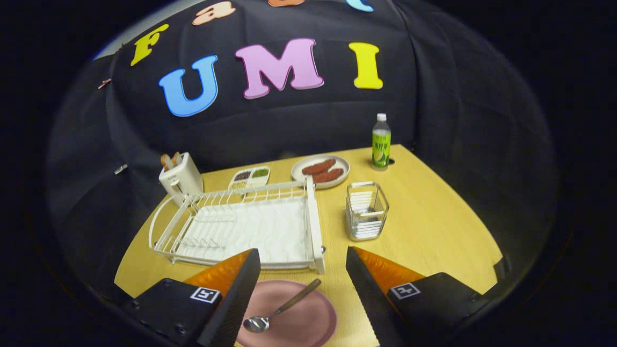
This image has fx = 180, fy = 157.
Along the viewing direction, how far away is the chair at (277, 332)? not in frame
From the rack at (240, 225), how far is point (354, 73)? 810 millimeters
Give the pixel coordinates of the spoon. (277, 311)
